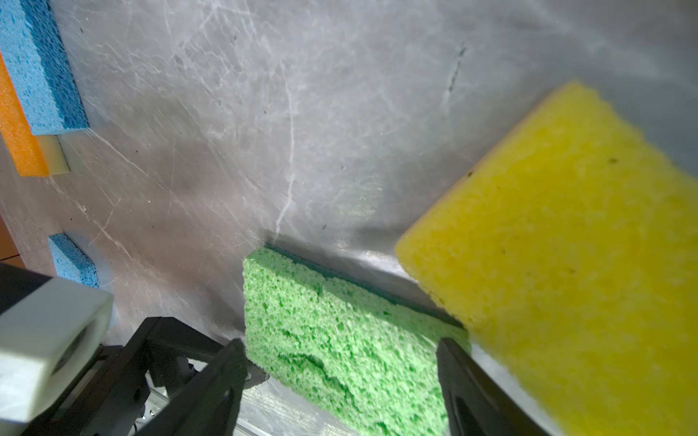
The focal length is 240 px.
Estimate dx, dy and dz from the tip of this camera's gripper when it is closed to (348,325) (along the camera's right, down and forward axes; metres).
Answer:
(0.004, -0.002, 0.016)

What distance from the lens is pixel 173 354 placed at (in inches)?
6.20

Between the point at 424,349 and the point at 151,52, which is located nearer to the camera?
the point at 424,349

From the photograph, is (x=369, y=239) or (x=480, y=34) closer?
(x=480, y=34)

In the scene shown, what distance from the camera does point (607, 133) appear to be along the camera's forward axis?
5.9 centimetres

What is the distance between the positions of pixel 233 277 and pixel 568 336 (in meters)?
0.18

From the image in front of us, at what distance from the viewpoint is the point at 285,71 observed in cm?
11.2

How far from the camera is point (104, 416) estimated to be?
0.411ft

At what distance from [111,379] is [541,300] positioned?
20.4cm

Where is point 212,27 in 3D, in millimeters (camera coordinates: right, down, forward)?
(-65, -87, 124)

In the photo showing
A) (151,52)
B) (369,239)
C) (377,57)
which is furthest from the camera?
(151,52)

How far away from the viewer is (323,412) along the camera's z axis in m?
0.17

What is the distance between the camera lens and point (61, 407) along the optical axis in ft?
0.39

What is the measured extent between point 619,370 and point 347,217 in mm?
100

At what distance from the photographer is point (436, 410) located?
102 mm

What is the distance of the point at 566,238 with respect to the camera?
0.220ft

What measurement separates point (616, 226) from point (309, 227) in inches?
4.37

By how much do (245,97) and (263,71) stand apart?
0.056 feet

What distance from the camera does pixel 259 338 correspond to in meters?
0.14

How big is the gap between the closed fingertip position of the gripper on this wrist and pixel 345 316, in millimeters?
17

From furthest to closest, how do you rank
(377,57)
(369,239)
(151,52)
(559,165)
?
(151,52) > (369,239) > (377,57) > (559,165)

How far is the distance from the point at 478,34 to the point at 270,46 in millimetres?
85

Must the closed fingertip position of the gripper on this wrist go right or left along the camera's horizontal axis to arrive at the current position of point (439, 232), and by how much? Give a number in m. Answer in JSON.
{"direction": "right", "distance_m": 0.035}

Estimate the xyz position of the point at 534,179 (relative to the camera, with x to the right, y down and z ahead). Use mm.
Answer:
(53, -8, 67)

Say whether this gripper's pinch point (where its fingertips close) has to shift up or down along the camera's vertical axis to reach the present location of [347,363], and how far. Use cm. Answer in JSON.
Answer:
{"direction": "down", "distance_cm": 1.9}

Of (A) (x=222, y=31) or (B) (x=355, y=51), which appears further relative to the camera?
(A) (x=222, y=31)

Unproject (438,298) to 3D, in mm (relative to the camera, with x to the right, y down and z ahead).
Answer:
(36, 31, 91)
